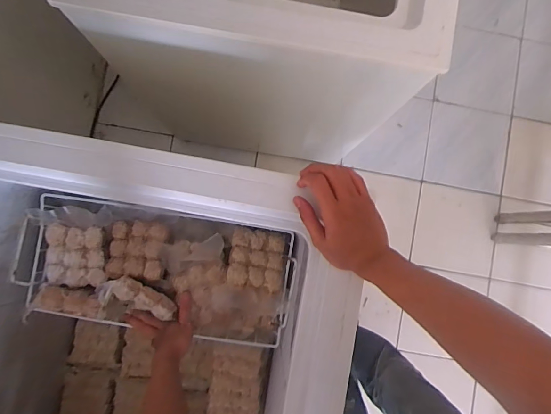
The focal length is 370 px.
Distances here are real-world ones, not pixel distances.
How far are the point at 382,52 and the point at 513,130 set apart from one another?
3.674 feet

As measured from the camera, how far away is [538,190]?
1.344 meters

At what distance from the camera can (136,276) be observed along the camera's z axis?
70.3cm

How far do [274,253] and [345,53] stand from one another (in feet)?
1.281

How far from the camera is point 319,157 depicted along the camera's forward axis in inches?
47.49

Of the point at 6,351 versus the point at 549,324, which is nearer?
the point at 6,351

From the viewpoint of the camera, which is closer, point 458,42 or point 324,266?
point 324,266

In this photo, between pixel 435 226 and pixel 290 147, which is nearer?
pixel 290 147

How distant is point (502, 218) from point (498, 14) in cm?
78.4

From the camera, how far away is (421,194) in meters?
1.328

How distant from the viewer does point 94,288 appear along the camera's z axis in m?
0.693

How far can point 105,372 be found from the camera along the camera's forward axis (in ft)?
3.119

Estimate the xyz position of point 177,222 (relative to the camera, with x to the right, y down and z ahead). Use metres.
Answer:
(-0.193, 0.030, 0.722)

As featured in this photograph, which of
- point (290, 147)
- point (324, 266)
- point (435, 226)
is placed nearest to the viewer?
point (324, 266)

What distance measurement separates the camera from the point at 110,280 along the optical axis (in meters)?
0.680

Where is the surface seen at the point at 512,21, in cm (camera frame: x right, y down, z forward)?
(90.2, -70.5, 139.7)

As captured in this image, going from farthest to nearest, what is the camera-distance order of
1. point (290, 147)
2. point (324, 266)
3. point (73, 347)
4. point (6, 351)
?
point (290, 147), point (73, 347), point (6, 351), point (324, 266)

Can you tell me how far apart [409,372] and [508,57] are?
1256 millimetres

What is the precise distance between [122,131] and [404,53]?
3.669 feet

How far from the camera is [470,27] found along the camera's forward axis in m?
1.387

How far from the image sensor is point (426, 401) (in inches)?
26.21

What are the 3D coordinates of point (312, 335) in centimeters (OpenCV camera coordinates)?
(5.0, 17.5, 49.9)

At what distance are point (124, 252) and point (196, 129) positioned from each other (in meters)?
0.650
